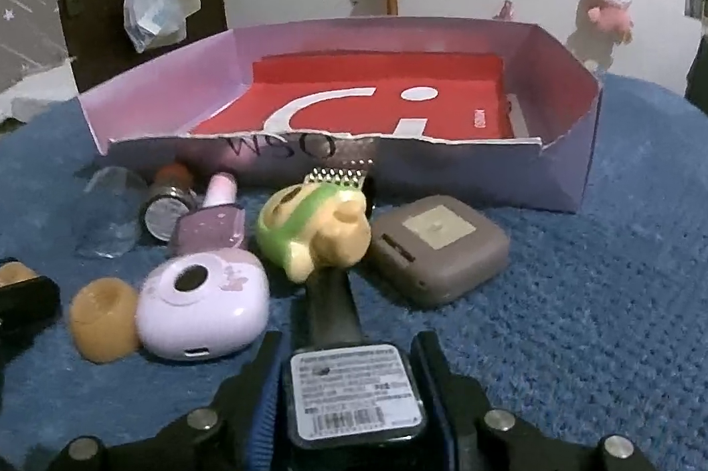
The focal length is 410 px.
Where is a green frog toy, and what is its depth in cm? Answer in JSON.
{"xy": [311, 230], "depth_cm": 15.0}
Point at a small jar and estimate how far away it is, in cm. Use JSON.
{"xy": [167, 204], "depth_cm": 18.7}
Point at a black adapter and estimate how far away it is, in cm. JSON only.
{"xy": [358, 397], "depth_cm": 9.1}
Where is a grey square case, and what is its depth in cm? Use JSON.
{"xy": [438, 247], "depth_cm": 15.0}
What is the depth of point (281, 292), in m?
0.163
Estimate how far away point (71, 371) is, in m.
0.134
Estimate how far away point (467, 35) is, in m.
0.338
